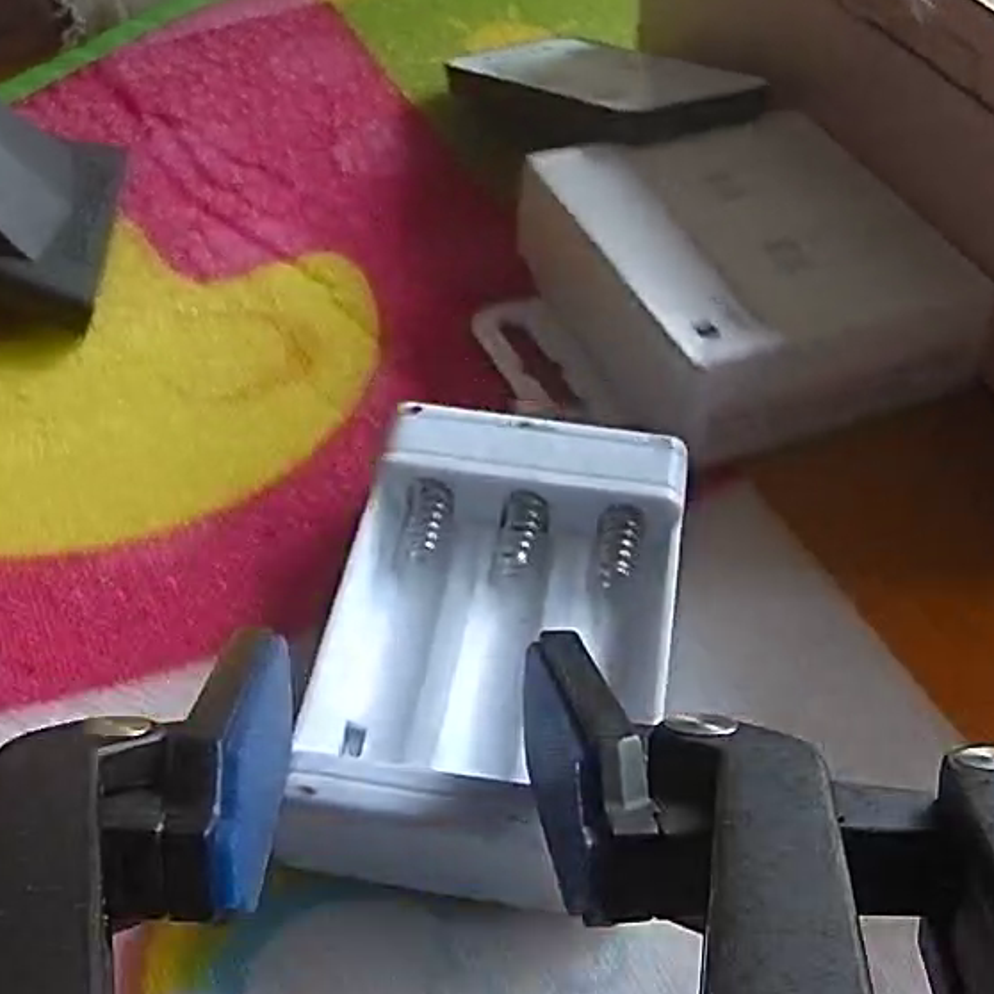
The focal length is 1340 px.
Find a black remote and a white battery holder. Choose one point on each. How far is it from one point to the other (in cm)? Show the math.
Black remote: pixel (604, 93), depth ≈ 27.4 cm
White battery holder: pixel (488, 636), depth ≈ 16.3 cm
Gap in the image plane ≈ 9.5 cm
Depth gap = 27.4 - 16.3 = 11.1 cm
Total distance = √(gap in the image plane² + depth gap²) = √(9.5² + 11.1²) = 14.6 cm
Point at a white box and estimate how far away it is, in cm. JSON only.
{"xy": [756, 289], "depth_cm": 22.5}
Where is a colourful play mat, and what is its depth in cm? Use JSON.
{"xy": [43, 458], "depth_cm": 22.8}
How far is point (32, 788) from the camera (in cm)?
8.7
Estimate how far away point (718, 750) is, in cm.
9.8
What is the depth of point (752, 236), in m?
0.236
